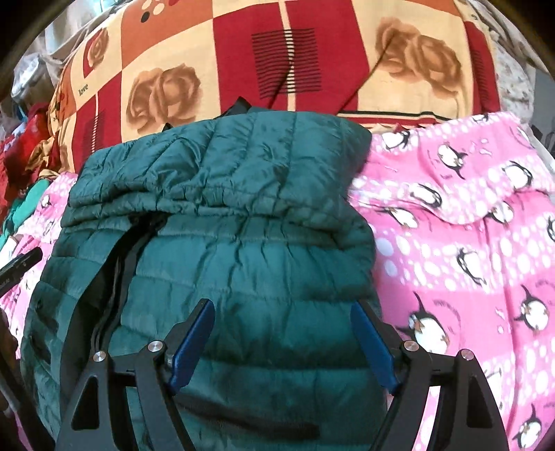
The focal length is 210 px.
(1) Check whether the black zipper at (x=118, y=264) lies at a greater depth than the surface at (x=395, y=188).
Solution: No
